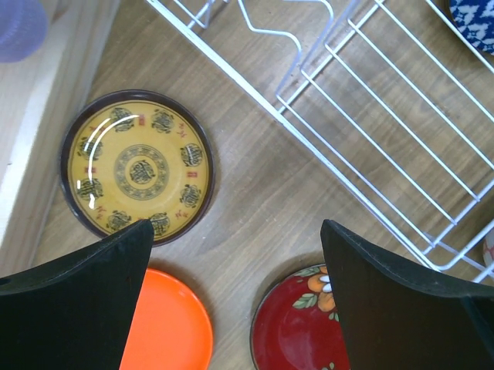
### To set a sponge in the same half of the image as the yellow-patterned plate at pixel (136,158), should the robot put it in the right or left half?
left

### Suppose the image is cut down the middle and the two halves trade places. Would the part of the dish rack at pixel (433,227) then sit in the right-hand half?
no

